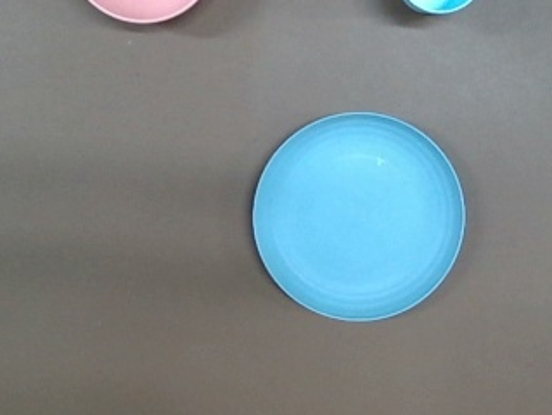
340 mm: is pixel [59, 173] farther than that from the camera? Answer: Yep
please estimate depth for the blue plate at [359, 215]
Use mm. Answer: It's 644 mm away.
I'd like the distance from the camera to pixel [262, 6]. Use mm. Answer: Maybe 629 mm.
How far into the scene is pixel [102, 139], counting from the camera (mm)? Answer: Depth: 661 mm.
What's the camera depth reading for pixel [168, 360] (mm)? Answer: Approximately 689 mm.
